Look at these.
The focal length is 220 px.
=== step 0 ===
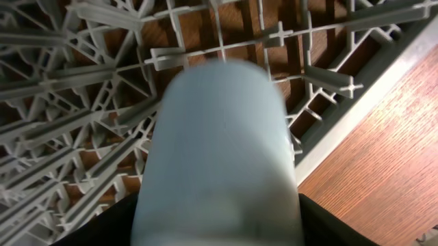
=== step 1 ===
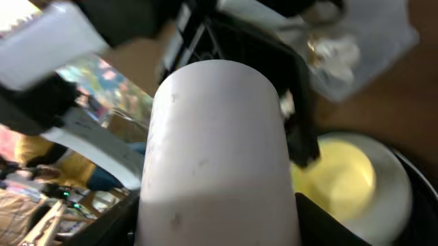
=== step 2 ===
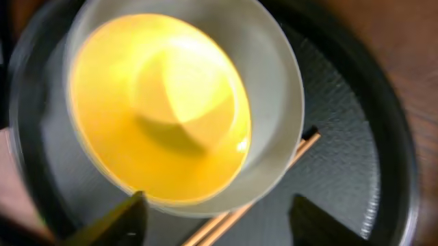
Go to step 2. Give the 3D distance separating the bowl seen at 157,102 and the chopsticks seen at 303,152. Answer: 12.6 centimeters
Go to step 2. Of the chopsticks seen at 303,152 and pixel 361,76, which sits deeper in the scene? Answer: The chopsticks seen at 303,152
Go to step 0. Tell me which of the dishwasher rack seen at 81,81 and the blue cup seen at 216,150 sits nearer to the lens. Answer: The blue cup
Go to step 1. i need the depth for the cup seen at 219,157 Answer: 7.5 centimeters
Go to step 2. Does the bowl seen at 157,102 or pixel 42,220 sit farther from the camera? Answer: Pixel 42,220
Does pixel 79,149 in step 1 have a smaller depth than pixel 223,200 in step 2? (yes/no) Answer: No
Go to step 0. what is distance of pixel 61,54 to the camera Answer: 22.1 centimeters
